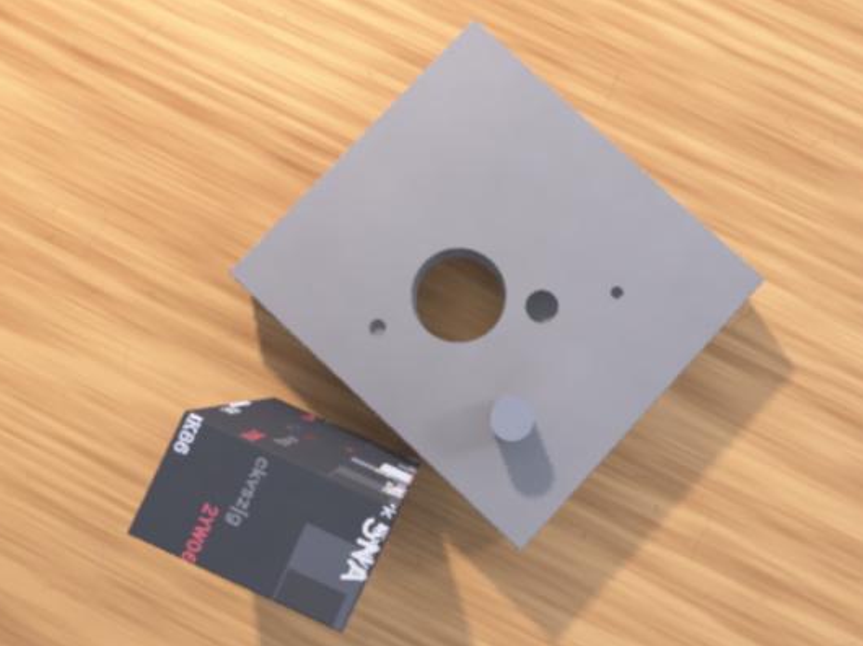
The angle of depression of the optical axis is 86 deg.
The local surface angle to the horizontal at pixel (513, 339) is 0 deg.
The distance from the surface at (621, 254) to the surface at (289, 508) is 7 inches.
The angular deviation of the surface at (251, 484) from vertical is 90 deg.
